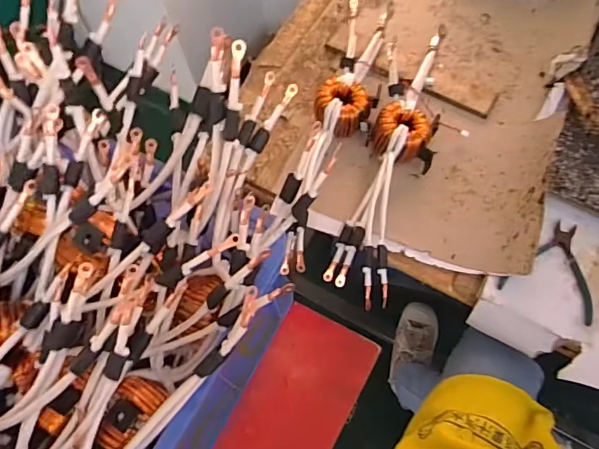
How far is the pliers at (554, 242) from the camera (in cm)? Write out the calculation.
Opposite edges: (498, 279), (593, 319)
Actual size across the line of sight ~ 14.4 cm
Size in the image = sqrt((593 - 498)**2 + (319 - 279)**2) = 103 px
Focal length ~ 470 px
Depth = focal length * actual size / size in the image = 470 * 14.4 / 103 = 65.7 cm
